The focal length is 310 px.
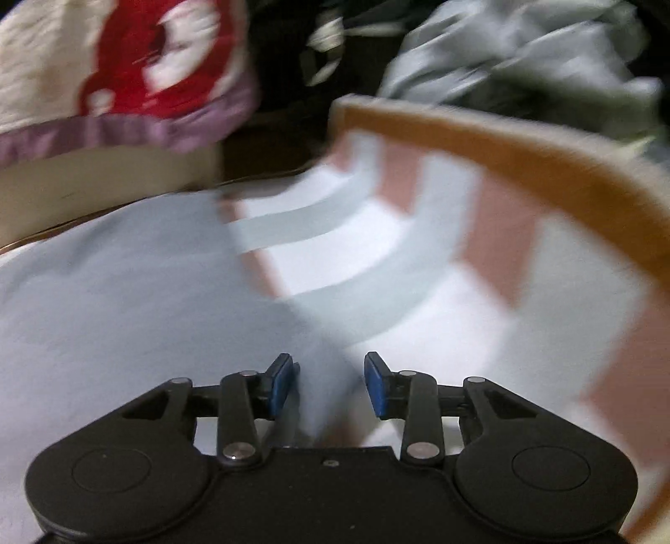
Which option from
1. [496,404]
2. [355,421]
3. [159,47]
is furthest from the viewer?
[159,47]

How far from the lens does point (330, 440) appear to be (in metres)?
0.121

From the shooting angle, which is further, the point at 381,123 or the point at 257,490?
the point at 381,123

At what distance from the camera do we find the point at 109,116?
0.261 metres

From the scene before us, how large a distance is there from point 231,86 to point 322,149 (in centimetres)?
18.4

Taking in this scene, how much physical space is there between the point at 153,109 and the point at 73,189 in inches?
6.38

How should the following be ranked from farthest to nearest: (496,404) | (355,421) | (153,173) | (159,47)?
(153,173), (159,47), (355,421), (496,404)

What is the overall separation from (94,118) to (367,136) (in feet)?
1.088

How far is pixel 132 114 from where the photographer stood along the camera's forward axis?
27.2cm

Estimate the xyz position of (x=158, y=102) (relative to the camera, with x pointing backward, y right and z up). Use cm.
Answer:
(-27.0, -19.7, 21.4)

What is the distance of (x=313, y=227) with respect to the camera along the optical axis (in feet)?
1.025

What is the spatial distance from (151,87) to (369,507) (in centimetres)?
40.5

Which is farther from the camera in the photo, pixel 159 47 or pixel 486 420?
pixel 159 47

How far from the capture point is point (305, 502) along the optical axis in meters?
0.043

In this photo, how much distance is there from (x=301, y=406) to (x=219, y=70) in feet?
1.130

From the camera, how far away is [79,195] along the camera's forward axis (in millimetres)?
308

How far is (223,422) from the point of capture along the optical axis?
6.6cm

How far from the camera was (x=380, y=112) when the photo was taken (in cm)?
25.7

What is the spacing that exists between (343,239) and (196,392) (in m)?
0.228

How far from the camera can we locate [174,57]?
0.245 m

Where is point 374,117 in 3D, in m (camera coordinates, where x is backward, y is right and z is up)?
(-0.270, 0.045, 0.168)

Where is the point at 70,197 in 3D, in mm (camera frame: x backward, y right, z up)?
(-302, -356, 124)

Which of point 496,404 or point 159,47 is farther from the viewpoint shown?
point 159,47
